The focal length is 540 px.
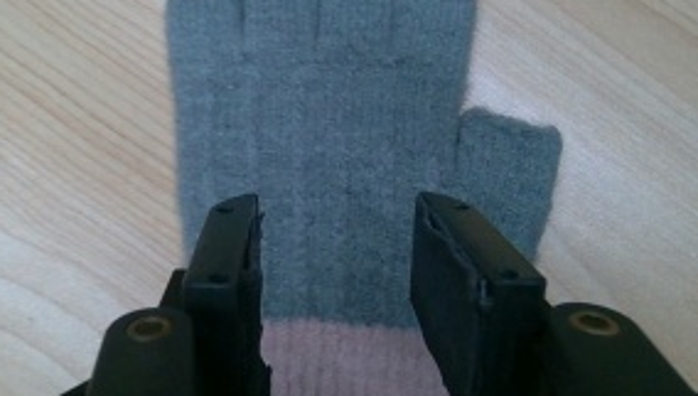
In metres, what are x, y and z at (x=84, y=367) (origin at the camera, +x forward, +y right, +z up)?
(0.147, -0.076, -0.049)

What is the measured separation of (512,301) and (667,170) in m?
0.118

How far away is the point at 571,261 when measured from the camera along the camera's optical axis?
0.160 meters

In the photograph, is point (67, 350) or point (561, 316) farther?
point (67, 350)

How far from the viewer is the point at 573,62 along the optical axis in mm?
166

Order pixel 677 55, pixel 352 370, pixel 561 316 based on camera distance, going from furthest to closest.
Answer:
pixel 677 55, pixel 352 370, pixel 561 316

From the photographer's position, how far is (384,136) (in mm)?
154

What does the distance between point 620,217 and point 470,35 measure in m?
0.068

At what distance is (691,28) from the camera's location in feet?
0.557

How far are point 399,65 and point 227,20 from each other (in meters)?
0.053

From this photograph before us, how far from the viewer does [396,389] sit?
5.52 inches

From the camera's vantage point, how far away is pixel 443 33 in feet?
0.531

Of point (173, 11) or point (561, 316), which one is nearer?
point (561, 316)

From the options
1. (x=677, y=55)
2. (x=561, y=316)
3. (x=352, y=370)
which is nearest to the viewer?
(x=561, y=316)

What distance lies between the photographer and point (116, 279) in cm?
15.0

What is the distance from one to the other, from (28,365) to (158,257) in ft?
0.162

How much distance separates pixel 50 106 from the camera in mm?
154

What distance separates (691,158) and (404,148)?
84mm

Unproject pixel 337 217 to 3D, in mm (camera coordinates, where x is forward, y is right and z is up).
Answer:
(144, -3, -5)

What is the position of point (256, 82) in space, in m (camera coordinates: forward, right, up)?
(0.154, -0.027, 0.034)

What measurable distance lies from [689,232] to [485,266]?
0.117m

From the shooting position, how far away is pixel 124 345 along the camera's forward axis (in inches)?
2.47
